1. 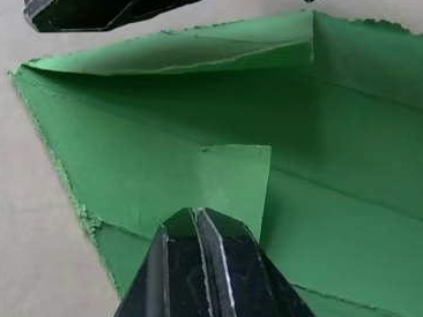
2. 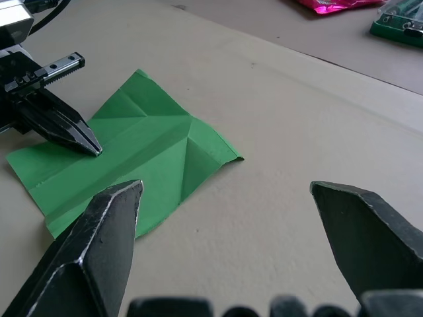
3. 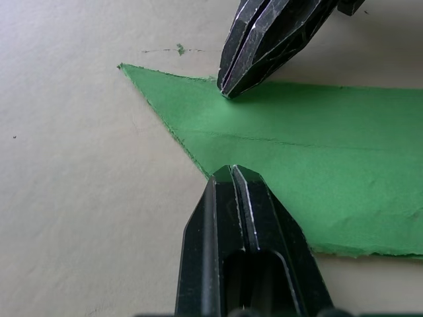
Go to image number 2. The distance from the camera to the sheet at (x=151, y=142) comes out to nine inches.
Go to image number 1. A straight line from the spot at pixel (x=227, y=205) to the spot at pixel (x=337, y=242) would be one inch long.
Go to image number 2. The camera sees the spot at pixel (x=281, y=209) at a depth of seven inches.
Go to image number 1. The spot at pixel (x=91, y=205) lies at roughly four inches from the camera.
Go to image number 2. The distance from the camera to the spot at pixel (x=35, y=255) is seven inches.
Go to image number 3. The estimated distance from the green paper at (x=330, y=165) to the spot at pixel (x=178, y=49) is four inches.
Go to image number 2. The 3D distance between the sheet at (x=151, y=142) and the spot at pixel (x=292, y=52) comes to eight inches.
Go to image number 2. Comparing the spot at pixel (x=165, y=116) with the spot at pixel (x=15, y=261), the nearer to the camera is the spot at pixel (x=15, y=261).
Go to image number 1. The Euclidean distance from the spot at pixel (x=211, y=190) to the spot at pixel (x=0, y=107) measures two inches.
